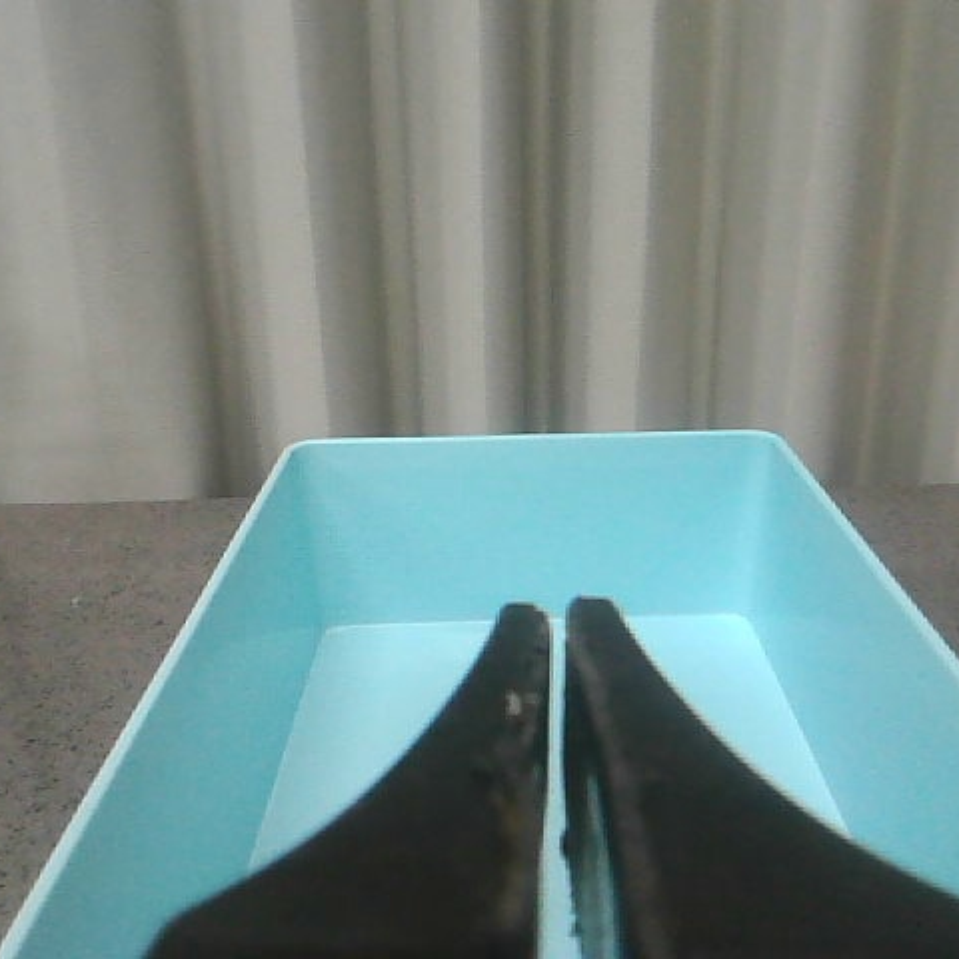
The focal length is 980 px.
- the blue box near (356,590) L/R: Left
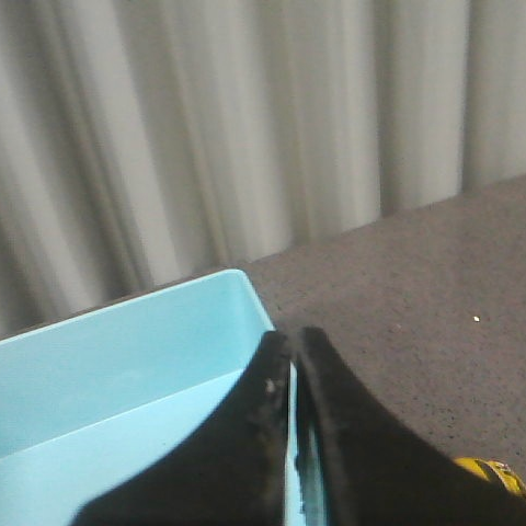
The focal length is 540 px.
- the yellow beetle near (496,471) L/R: Right
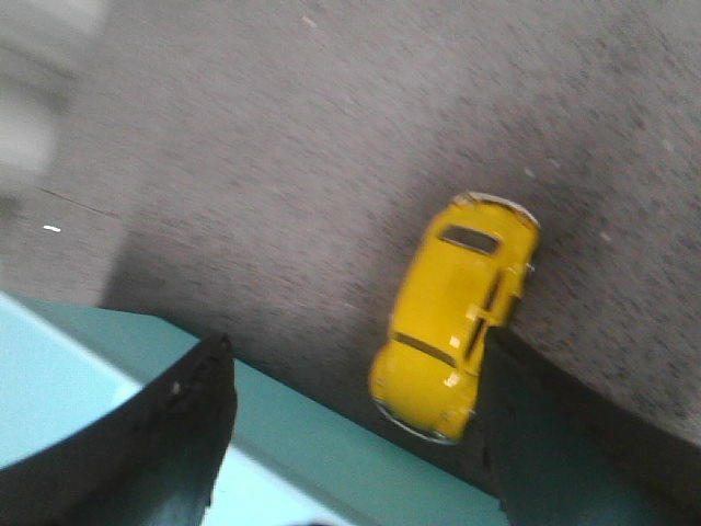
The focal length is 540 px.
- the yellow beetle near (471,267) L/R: Right
